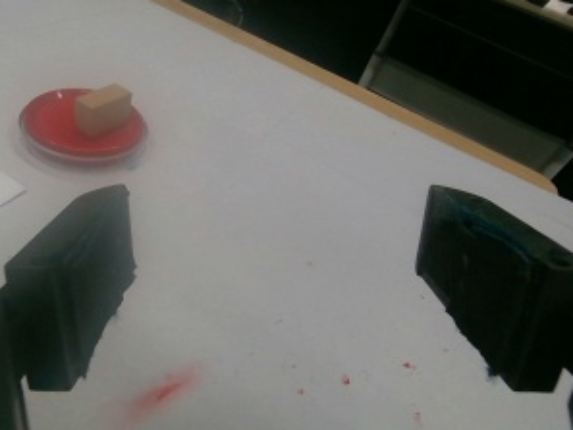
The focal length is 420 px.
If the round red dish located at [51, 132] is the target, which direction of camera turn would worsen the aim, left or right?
right
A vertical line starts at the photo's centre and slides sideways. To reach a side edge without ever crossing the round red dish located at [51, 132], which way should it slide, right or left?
right
